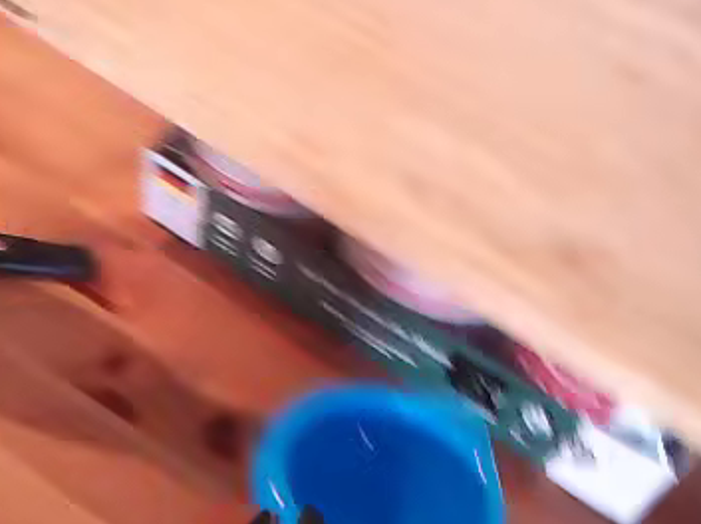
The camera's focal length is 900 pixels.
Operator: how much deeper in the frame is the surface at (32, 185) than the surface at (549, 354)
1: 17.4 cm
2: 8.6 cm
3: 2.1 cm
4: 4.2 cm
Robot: 1
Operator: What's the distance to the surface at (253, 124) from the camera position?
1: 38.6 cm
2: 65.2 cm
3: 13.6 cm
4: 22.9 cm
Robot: 1
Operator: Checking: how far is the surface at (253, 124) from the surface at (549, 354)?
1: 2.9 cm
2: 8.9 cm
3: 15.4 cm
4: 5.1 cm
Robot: 3
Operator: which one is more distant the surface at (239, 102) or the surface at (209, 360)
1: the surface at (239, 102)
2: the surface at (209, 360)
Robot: 2
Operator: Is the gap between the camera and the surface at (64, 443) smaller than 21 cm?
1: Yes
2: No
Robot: 2
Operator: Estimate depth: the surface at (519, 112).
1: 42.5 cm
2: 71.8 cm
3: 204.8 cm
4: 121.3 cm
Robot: 1
